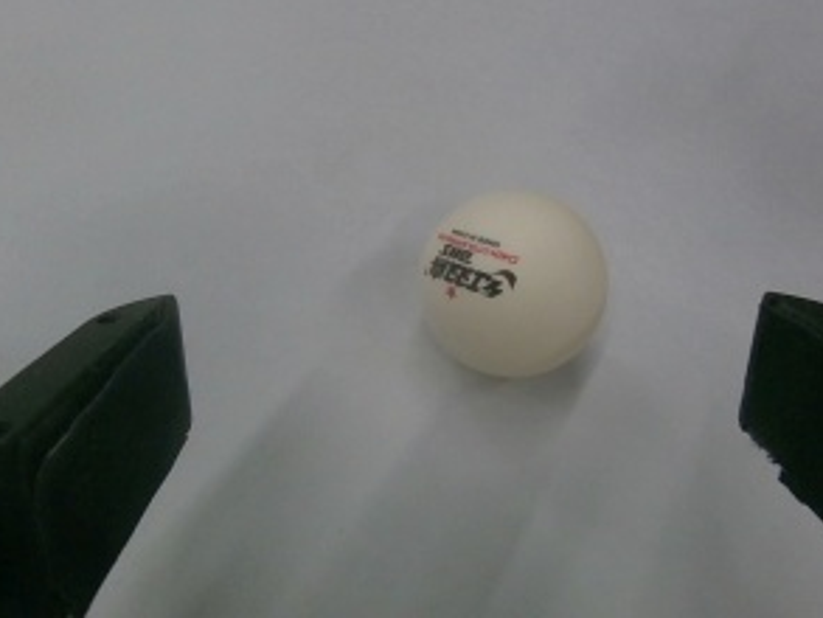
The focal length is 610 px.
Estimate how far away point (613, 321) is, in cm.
15.7
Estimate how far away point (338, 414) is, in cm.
13.1
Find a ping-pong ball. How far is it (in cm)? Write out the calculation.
Location: (515, 271)
Endpoints: (422, 283), (605, 283)
Size in pixels = 605 − 422 = 183 px
Real size ≈ 3.7 cm
Distance from the camera = focal length × real size ÷ size in pixels = 610 × 3.7 ÷ 183 = 12.3 cm
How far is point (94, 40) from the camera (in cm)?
19.9
